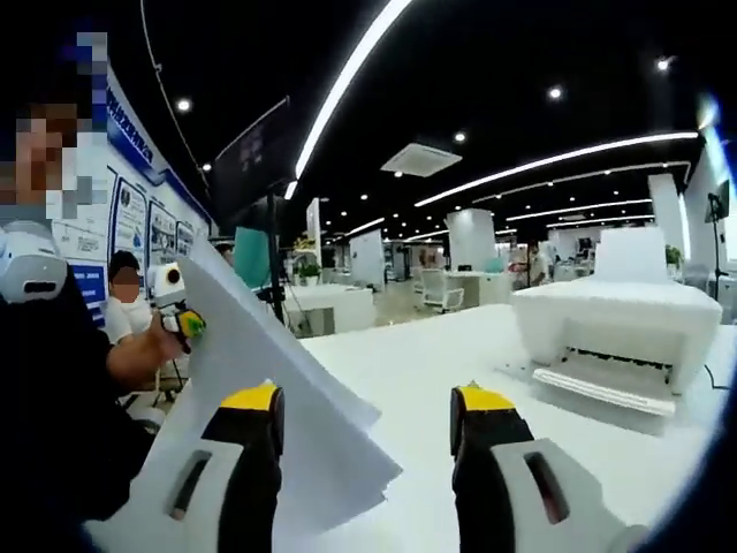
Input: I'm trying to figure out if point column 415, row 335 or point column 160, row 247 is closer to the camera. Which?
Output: point column 415, row 335
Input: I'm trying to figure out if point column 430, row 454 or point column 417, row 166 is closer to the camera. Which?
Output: point column 430, row 454
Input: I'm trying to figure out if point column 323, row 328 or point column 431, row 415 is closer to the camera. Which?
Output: point column 431, row 415
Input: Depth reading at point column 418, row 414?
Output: 29.4 centimetres
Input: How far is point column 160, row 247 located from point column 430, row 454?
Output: 330.3 centimetres
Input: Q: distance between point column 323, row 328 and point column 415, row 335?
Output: 178.6 centimetres
